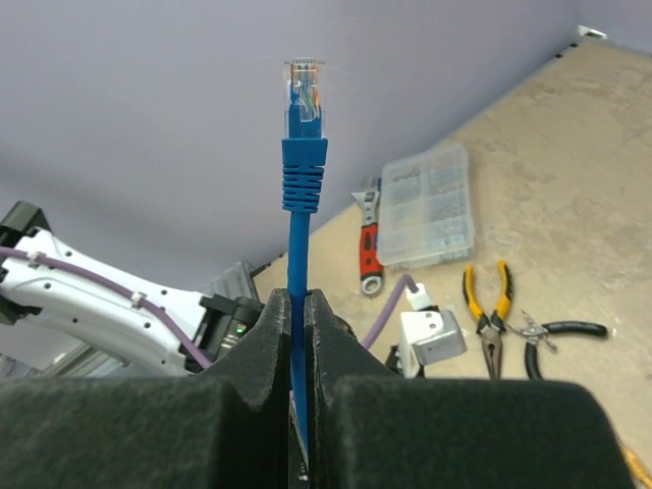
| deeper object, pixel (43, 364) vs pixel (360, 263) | Pixel (43, 364) |
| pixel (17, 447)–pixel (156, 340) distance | 37.8 centimeters |
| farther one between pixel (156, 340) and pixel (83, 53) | Pixel (83, 53) |
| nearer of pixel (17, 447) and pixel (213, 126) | Pixel (17, 447) |
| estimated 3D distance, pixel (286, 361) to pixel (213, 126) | 65.6 centimeters |
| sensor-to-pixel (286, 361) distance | 8.5 centimeters |
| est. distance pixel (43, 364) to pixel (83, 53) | 81.8 centimeters |
